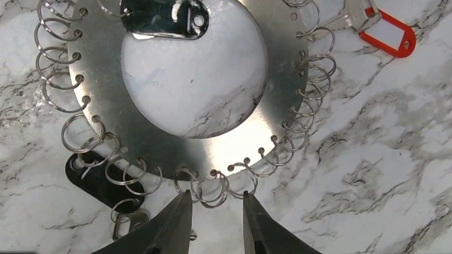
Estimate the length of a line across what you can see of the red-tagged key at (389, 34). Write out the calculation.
Real span ≈ 2.3 cm
Endpoints: (381, 50), (398, 20)
Apparent span = √((398 − 381)² + (50 − 20)²) = 34 px
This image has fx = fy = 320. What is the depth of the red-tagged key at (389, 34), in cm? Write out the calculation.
Depth = focal length × real span ÷ apparent span = 320 × 2.3 ÷ 34 = 21.6 cm
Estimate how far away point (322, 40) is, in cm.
20.7
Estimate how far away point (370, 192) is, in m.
0.244
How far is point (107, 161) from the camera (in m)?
0.187
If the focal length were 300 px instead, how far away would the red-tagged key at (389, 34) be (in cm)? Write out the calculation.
Depth = focal length × real span ÷ apparent span = 300 × 2.3 ÷ 34 = 20.3 cm
